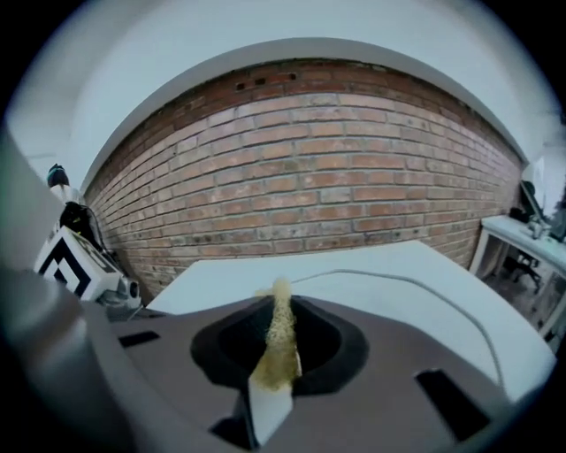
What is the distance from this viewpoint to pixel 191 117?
0.383 meters

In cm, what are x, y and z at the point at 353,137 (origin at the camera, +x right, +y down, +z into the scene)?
(23.8, -31.3, 37.8)

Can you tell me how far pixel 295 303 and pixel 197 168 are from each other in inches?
22.75

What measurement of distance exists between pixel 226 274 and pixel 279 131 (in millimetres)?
485

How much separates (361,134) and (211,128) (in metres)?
0.544

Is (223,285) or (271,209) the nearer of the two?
(223,285)

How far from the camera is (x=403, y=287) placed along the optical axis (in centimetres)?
21.3

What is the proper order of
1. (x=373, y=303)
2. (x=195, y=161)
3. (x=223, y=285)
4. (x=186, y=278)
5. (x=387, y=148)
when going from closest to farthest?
(x=373, y=303)
(x=223, y=285)
(x=186, y=278)
(x=387, y=148)
(x=195, y=161)

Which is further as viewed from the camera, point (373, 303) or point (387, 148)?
point (387, 148)

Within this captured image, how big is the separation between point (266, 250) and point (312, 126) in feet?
1.592

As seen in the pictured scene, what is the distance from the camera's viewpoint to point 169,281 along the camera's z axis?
2.186 feet

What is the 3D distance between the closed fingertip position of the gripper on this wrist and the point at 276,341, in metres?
0.041

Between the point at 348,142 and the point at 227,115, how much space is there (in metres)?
0.442

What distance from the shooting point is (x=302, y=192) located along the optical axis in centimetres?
45.1

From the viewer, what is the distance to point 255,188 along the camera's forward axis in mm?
458

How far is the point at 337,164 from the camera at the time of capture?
0.412m

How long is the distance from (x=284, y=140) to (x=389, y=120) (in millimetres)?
411

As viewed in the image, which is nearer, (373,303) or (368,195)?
(373,303)

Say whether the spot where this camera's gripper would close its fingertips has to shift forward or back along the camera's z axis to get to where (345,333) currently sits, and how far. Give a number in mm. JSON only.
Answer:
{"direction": "back", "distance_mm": 57}

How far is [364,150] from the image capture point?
38.8 cm

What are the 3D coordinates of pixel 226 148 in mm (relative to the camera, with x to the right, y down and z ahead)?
(-208, -291, 420)

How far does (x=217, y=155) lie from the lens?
430 millimetres

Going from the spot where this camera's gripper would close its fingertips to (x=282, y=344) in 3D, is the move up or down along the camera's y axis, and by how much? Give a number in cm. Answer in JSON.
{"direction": "down", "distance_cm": 3.6}

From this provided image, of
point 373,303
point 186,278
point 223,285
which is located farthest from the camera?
point 186,278

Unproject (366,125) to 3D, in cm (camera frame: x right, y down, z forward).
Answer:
(29.1, -36.5, 35.8)

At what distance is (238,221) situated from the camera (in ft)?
1.641

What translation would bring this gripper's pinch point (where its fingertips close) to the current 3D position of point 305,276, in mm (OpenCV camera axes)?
(60, 66, 211)
